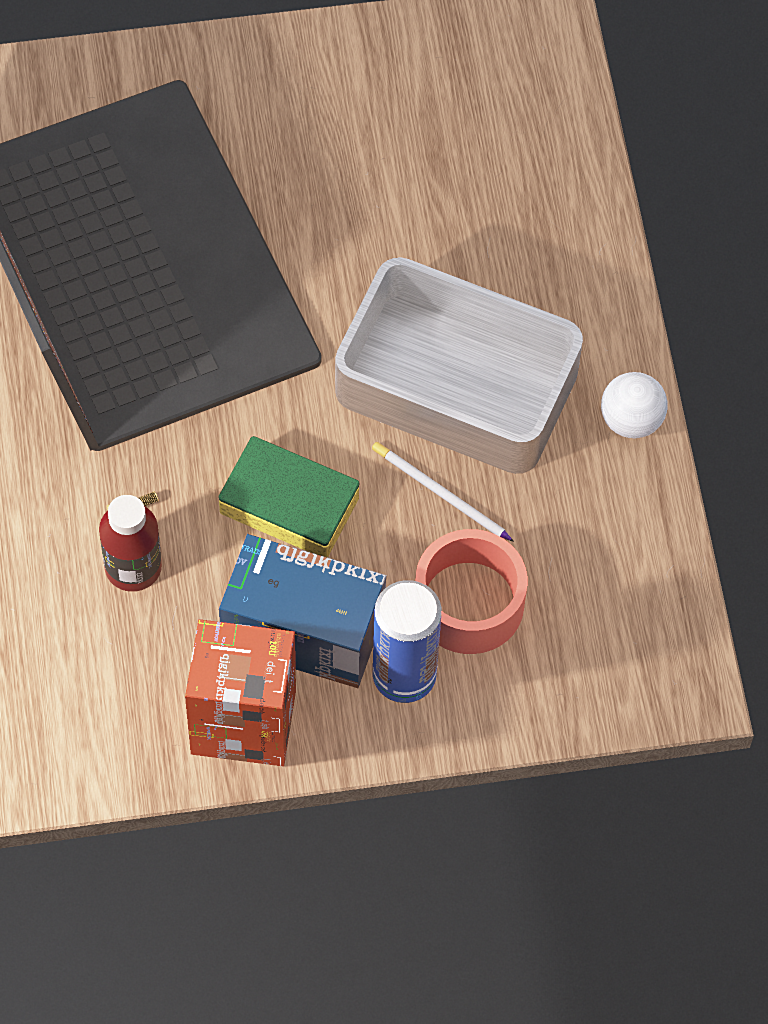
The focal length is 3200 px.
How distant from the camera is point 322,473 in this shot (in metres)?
2.702

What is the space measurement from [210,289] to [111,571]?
0.290 m

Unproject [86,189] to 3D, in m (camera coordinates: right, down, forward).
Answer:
(-0.264, -0.286, 2.845)

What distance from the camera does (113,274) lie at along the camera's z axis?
110.46 inches

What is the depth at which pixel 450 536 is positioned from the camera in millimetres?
2660

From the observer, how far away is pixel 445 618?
2.627 metres

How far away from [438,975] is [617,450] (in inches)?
36.03

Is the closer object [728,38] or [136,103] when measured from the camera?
[136,103]

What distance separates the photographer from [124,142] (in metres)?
2.867

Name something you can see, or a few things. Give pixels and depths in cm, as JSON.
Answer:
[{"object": "bin", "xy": [458, 365], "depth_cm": 278.3}]

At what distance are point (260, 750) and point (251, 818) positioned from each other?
963 mm

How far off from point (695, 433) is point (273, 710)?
1354 millimetres

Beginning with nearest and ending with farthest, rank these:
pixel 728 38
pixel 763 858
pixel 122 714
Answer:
pixel 122 714 < pixel 763 858 < pixel 728 38

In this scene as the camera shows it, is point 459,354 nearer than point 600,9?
Yes

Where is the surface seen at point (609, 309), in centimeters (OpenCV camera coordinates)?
(19.8, -17.8, 281.4)

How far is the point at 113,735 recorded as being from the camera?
2628mm

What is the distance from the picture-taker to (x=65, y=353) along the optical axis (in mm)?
2771

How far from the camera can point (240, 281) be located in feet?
9.206
